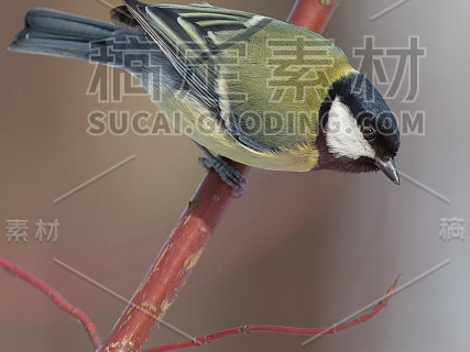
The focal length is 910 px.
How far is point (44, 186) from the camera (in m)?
0.38
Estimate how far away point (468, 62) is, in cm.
38.3
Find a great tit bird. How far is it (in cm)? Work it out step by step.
Location: (235, 84)
Edge pixels: (30, 11), (396, 143)
Span in the image = √((396 − 30)² + (143 − 11)²) = 389 px
Real span ≈ 13.7 cm
Distance from the camera = focal length × real span ÷ span in the image = 910 × 13.7 ÷ 389 = 32.0 cm
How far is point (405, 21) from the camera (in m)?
0.36
